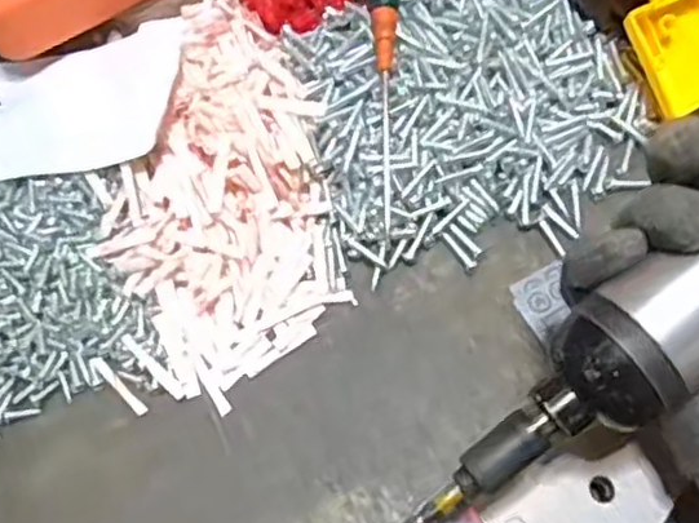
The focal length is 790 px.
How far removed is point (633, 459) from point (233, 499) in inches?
5.93

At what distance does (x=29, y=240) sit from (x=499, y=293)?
197 mm

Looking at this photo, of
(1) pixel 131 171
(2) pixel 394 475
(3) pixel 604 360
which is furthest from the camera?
(1) pixel 131 171

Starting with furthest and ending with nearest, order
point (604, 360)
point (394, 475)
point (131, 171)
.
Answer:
point (131, 171) > point (394, 475) > point (604, 360)

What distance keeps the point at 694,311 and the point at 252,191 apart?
0.177 metres

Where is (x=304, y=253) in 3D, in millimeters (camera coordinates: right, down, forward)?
(-19, -3, 329)

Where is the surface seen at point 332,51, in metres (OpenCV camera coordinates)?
(-0.007, -0.092, 0.348)

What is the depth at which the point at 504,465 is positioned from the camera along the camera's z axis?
0.233 meters

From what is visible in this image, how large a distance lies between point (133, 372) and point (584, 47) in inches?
9.53

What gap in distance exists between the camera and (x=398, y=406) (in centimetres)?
31.2

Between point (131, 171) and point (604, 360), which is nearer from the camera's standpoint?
point (604, 360)

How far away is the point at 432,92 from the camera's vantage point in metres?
0.344

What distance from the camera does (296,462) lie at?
1.004 ft

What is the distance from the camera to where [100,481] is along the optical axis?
305 millimetres

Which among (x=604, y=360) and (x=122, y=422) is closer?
(x=604, y=360)

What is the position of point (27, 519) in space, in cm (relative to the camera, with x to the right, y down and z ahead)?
(-12.2, 9.9, 30.1)

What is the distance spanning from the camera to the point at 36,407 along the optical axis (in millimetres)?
315

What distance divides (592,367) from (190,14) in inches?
9.60

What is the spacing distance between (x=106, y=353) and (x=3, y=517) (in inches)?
2.83

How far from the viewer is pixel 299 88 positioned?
0.339 meters

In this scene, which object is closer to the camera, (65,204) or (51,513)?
(51,513)

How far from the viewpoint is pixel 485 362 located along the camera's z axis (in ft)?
1.042

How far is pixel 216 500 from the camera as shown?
0.996ft
